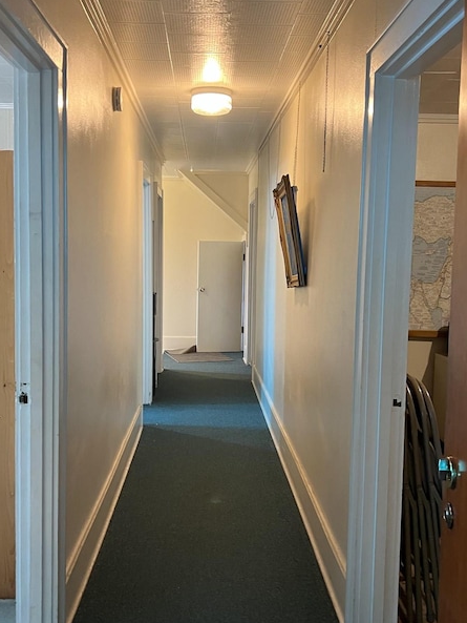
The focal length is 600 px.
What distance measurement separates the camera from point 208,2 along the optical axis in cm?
237

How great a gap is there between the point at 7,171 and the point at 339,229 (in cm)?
133

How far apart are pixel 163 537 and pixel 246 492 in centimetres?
72

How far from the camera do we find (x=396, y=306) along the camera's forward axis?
2.02 metres

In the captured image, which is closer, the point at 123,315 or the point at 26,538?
the point at 26,538

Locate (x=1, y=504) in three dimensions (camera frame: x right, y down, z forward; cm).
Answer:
(-91, 76, 233)

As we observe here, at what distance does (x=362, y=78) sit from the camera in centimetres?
212

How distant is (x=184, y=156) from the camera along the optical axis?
633cm

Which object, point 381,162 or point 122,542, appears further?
point 122,542

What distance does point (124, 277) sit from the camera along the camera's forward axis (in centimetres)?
370

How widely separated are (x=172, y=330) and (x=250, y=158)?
131 inches

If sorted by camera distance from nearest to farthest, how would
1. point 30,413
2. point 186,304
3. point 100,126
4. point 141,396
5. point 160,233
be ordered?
point 30,413 → point 100,126 → point 141,396 → point 160,233 → point 186,304

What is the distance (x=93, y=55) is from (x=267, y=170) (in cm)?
281

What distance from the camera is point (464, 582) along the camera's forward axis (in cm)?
119

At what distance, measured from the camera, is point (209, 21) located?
8.43 feet

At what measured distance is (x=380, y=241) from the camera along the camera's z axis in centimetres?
200

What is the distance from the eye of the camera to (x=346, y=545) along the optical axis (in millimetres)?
2258

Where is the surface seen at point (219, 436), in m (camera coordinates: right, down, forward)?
(-0.11, 0.96, 4.60)

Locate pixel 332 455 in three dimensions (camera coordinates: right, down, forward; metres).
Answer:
(0.42, 0.61, 2.55)

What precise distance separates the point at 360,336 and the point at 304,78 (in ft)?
6.08

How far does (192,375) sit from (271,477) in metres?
3.21

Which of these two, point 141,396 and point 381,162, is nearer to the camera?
point 381,162

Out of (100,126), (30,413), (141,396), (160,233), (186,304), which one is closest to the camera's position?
(30,413)
